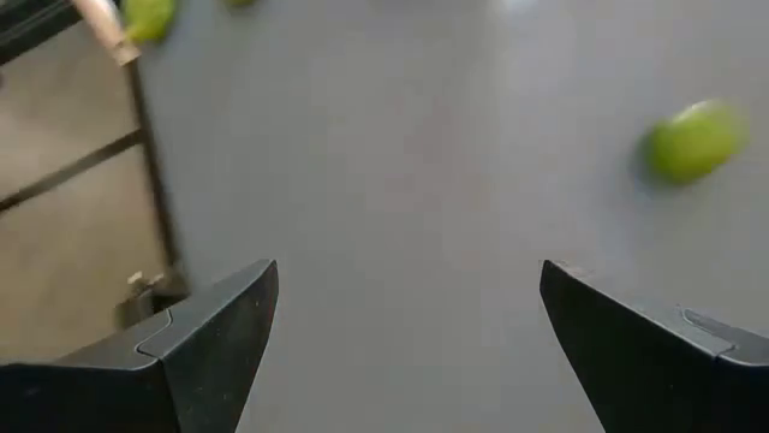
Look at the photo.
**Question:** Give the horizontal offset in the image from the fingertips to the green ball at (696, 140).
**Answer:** Right 18.1 cm.

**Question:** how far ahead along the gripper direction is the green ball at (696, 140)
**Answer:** Around 14.4 cm.

